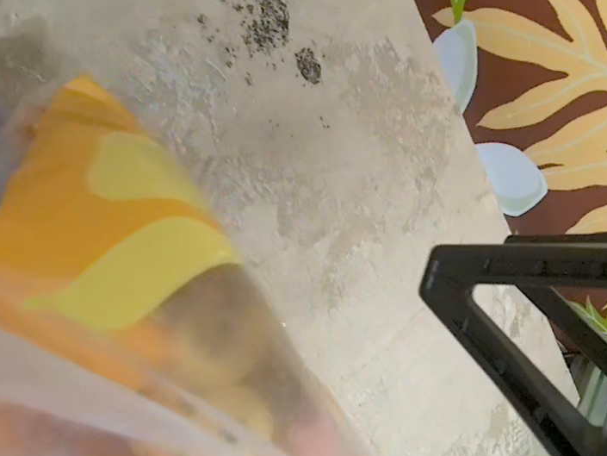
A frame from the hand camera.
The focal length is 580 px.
Q1. Distance of the surface at (166, 25) from camera < 0.7 metres? Yes or no?
A1. yes

Q2. Estimate how far from the lens the surface at (328, 59) is. Tell me briefly.
A2. I'd say 0.354 metres.

Q3. I'd like the distance from the camera to the surface at (277, 140). Tell me briefly.
A3. Estimated at 0.312 metres.

